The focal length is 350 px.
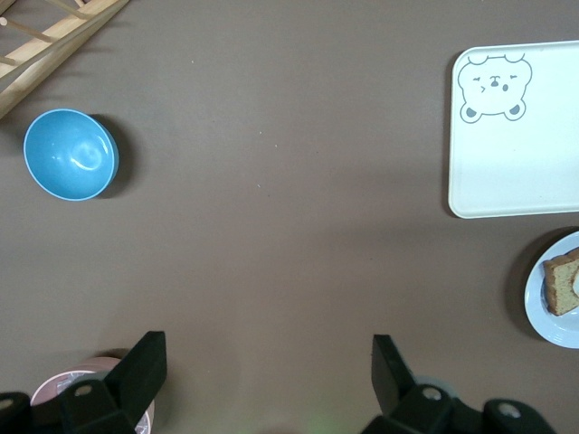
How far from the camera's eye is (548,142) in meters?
0.57

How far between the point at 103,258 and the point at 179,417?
0.34m

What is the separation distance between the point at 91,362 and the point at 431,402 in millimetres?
676

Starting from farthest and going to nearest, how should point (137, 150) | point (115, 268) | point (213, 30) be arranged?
point (115, 268) > point (137, 150) > point (213, 30)

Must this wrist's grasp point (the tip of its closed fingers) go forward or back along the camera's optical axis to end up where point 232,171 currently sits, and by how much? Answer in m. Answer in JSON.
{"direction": "forward", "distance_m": 0.415}

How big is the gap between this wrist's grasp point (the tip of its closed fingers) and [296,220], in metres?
0.44

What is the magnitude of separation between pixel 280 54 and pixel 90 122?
30.9 cm

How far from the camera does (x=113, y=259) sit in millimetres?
610

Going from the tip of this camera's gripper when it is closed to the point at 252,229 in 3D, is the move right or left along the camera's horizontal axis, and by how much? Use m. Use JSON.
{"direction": "left", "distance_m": 0.057}

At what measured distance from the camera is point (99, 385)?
0.351 feet

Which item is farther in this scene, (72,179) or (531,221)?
(531,221)

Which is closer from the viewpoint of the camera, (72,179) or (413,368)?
(72,179)

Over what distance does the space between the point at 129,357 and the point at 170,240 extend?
0.50m

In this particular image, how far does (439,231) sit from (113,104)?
0.58 meters

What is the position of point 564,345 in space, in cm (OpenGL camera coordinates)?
(48.2, -22.1, -61.5)

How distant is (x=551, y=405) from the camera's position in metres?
0.67

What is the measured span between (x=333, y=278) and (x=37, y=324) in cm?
54.4

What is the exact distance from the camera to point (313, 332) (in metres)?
0.64

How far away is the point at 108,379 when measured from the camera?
0.381 feet

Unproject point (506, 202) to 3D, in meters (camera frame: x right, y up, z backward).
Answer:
(0.362, 0.031, -0.590)

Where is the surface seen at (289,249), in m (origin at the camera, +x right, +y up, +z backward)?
(-0.006, -0.049, -0.607)

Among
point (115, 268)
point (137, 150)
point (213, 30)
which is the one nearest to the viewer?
point (213, 30)

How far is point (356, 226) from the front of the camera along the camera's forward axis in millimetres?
600

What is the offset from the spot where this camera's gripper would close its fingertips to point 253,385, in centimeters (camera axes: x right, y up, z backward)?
(-6.3, -25.0, -49.6)

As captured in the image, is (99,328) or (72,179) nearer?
(72,179)

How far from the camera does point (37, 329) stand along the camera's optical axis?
2.084 ft

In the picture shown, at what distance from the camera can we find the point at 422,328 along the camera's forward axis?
639 mm
